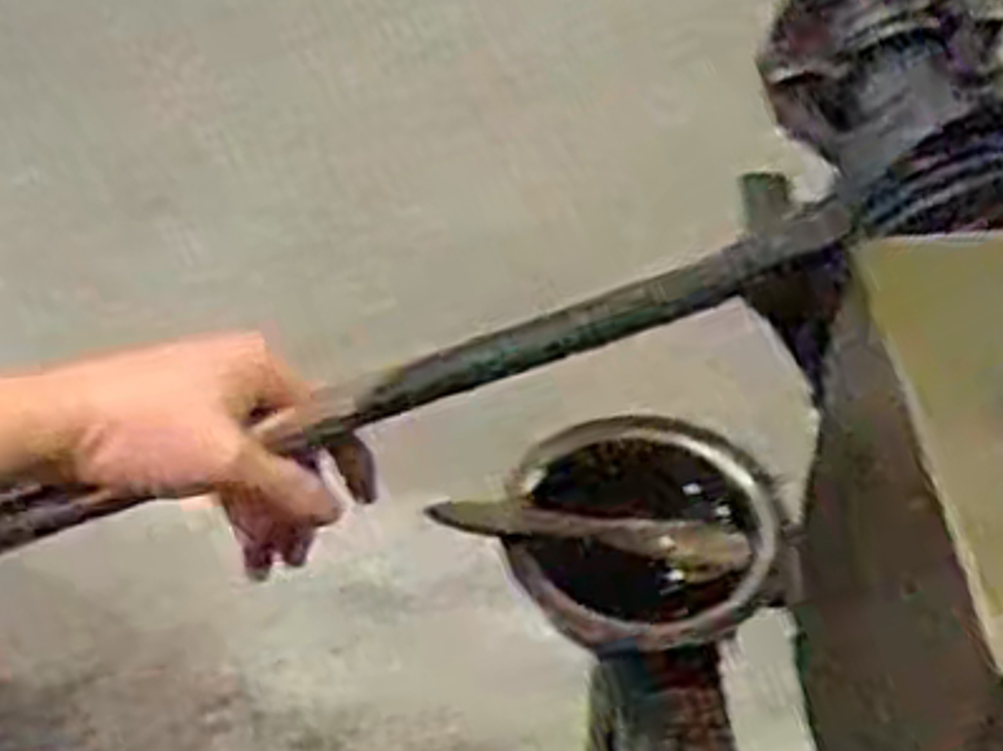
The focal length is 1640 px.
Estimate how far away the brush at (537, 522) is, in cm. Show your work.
Opposite edges: (436, 502), (753, 557)
Actual span across the line of sight ≈ 15.1 cm
Span in pixels = √((753 - 436)² + (557 - 502)²) = 322 px
Depth = focal length · actual span / span in pixels = 1640 · 15.1 / 322 = 76.9 cm
